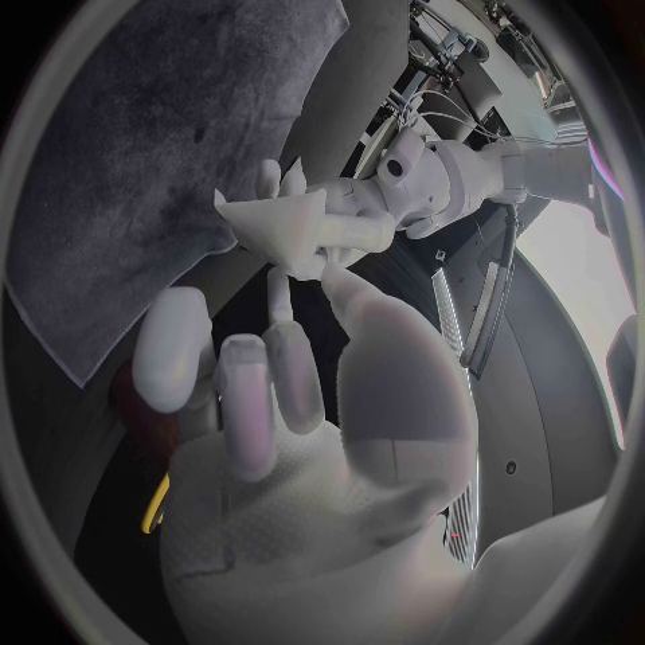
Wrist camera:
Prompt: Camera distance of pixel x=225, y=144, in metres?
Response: 0.128 metres.

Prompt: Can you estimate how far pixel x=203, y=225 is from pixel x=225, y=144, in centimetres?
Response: 7.7 centimetres.

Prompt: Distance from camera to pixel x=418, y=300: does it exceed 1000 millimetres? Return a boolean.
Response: True

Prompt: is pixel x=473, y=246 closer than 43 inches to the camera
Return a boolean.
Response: False

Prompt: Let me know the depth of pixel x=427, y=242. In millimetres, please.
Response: 2292 millimetres.

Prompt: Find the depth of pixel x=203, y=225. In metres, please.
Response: 0.171 metres.

